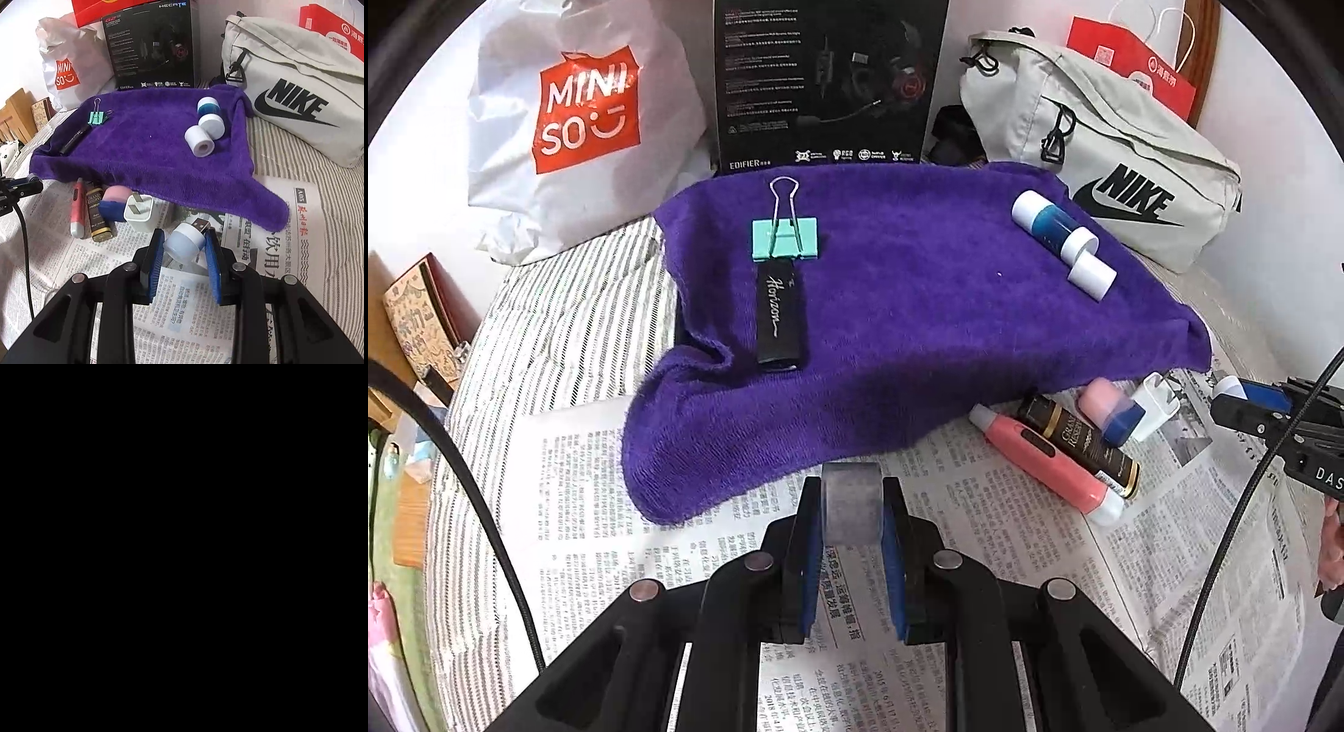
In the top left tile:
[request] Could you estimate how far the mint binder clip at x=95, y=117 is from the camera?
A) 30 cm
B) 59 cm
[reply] A
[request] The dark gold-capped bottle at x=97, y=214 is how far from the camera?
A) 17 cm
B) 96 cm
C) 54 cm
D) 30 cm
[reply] A
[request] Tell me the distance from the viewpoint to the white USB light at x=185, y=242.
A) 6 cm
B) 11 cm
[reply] B
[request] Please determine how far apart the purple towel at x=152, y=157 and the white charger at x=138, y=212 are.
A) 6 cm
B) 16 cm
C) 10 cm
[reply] C
